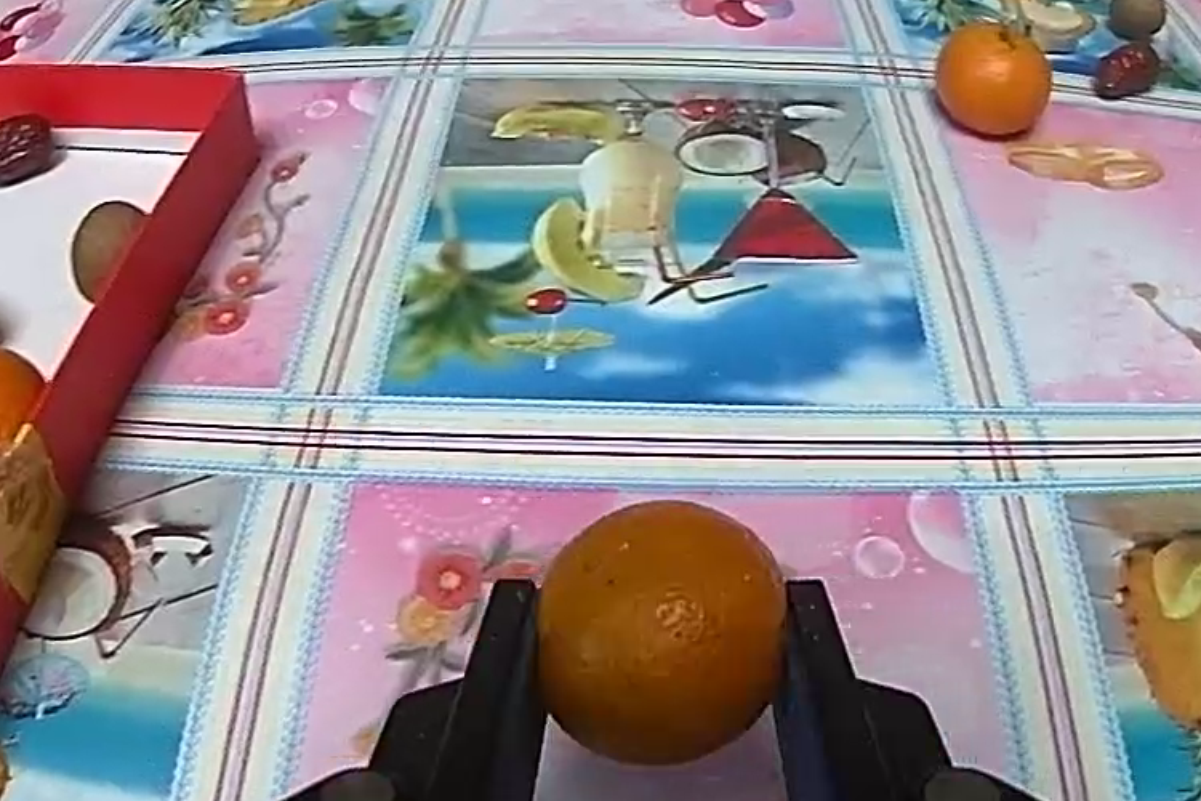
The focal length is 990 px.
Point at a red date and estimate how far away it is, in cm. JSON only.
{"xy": [10, 148], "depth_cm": 24.0}
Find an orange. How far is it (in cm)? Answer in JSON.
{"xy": [663, 633], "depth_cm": 10.3}
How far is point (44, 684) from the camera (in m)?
0.15
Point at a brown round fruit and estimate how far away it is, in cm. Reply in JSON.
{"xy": [106, 249], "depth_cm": 20.5}
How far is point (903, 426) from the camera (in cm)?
20.5
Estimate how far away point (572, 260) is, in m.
0.24
